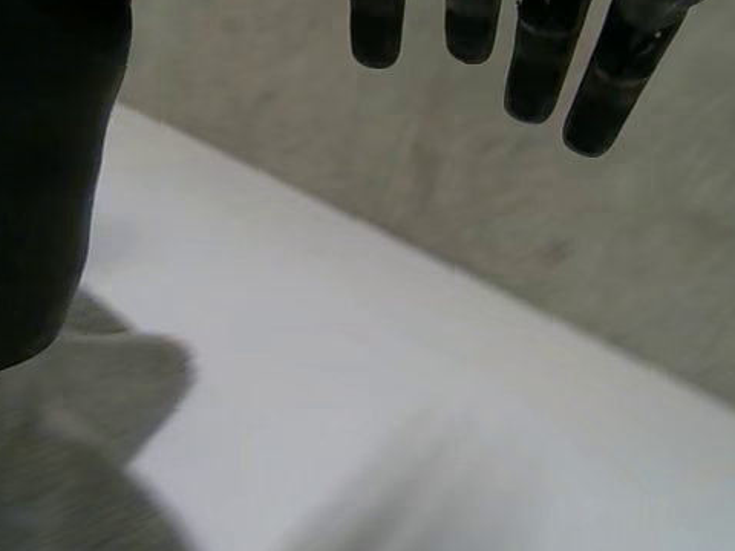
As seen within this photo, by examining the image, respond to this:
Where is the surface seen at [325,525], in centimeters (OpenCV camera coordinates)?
(-2.4, 14.4, 34.3)

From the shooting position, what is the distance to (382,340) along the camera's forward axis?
0.534 metres

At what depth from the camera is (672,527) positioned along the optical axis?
1.419 feet

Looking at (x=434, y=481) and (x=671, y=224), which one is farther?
(x=671, y=224)

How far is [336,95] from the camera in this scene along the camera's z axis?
75.3 cm

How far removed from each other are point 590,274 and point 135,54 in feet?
2.357

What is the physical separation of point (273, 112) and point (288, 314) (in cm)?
37.3

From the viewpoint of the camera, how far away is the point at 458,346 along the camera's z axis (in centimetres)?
56.5

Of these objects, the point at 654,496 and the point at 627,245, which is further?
the point at 627,245

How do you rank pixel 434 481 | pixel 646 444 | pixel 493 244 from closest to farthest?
1. pixel 434 481
2. pixel 646 444
3. pixel 493 244

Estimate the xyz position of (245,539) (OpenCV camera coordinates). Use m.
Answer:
(-0.066, 0.143, 0.323)

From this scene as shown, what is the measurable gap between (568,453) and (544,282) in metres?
0.255

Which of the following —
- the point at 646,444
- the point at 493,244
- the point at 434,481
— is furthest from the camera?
the point at 493,244

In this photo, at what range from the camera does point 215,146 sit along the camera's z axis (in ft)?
2.820

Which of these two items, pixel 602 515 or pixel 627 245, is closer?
pixel 602 515

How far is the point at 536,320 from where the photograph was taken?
0.666m

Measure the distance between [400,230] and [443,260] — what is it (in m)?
0.067

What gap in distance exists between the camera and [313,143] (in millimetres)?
785

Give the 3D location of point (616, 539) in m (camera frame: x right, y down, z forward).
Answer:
(0.168, 0.178, 0.407)

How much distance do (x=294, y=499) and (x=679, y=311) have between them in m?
0.464

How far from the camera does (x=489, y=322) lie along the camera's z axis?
2.080 ft

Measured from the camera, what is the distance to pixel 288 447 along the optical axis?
38.7 centimetres

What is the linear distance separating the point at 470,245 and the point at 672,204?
217 millimetres
